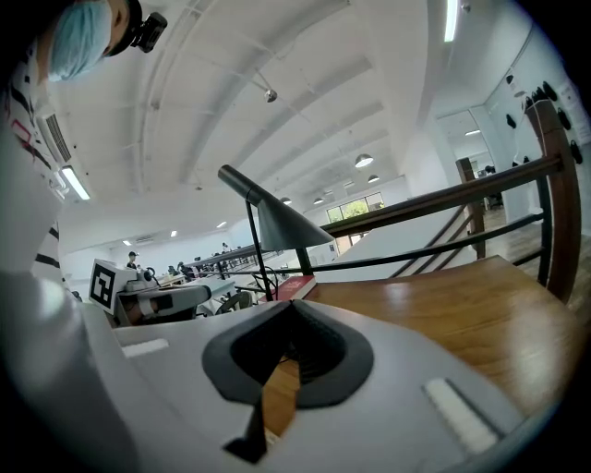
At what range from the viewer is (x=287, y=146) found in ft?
13.404

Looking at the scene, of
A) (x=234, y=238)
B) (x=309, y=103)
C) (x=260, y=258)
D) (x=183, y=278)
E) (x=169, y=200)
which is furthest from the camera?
(x=234, y=238)

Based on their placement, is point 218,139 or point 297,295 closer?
point 297,295

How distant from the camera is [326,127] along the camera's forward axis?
3537 millimetres

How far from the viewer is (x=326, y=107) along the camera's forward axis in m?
2.754

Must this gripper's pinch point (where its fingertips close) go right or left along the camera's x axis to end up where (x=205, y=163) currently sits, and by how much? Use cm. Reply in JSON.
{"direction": "left", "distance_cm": 255.6}

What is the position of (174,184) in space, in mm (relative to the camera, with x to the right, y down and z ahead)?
(-3843, -1545, 3571)

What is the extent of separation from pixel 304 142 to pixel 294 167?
127.0 centimetres

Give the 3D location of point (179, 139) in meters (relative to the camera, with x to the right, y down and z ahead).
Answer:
(-2.506, -2.057, 2.224)

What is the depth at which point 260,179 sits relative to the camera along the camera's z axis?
552.5cm

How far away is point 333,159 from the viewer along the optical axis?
5.168 m

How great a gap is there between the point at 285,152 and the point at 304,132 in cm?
103.8

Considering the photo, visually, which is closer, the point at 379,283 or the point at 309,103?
the point at 379,283

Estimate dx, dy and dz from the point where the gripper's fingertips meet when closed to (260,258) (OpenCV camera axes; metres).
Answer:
(-0.073, 0.012, 0.232)

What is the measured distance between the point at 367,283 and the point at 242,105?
350.1 centimetres

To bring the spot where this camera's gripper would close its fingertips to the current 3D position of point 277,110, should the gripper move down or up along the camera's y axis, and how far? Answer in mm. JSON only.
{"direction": "up", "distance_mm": 2888}

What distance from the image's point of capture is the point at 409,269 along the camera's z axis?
166.0 cm

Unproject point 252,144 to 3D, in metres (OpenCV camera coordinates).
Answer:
(-1.162, -2.509, 3.539)

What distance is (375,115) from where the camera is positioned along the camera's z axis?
3034mm

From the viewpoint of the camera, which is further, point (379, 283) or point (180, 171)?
point (180, 171)

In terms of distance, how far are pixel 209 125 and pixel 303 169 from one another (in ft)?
13.201

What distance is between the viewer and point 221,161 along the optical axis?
370.2 centimetres

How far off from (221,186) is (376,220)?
5.387 metres

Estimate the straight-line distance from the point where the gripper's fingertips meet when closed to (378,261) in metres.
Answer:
0.689

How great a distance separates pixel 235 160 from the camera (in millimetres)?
3958

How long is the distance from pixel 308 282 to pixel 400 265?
1.878 meters

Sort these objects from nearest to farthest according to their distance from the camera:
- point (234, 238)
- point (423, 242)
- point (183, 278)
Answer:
point (423, 242) < point (183, 278) < point (234, 238)
